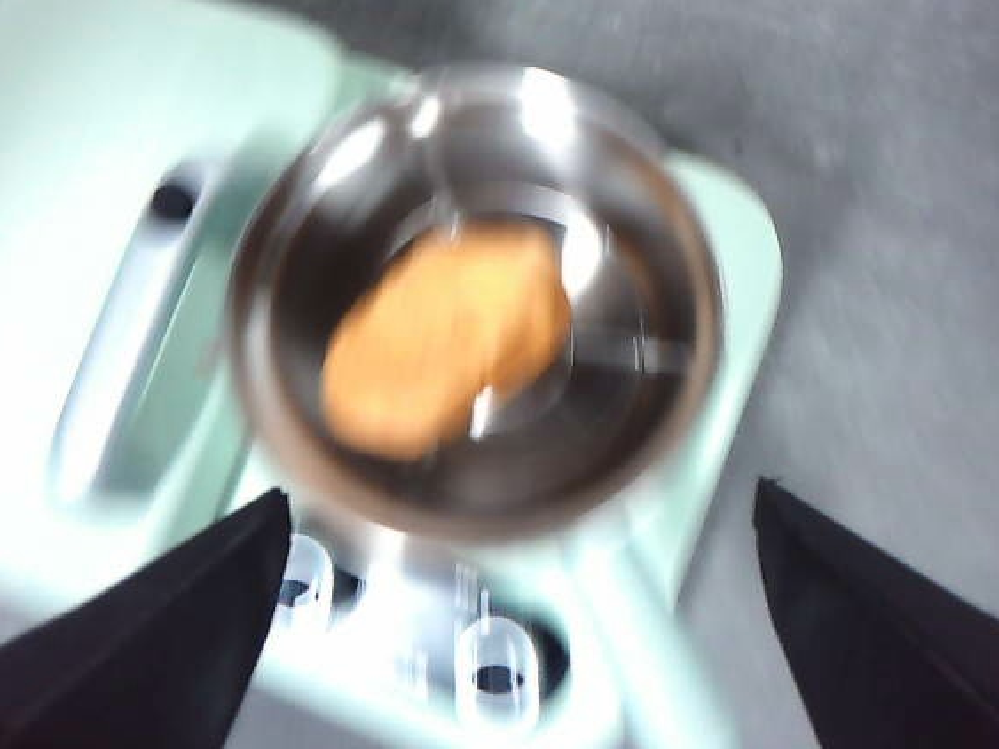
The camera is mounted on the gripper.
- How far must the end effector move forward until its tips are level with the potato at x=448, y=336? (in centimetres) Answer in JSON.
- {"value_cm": 12}
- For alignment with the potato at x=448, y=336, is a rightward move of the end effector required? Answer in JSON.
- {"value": false}
